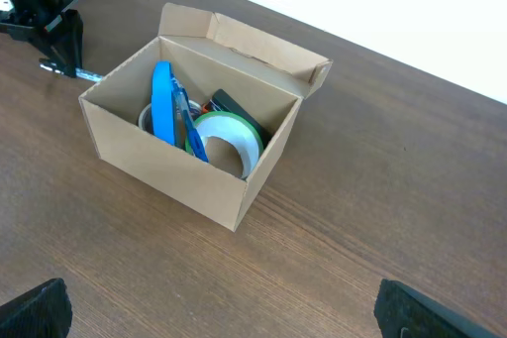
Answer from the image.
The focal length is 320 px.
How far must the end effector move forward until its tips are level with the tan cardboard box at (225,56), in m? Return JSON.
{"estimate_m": 0.371}
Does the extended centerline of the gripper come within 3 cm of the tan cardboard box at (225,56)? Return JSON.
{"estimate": false}
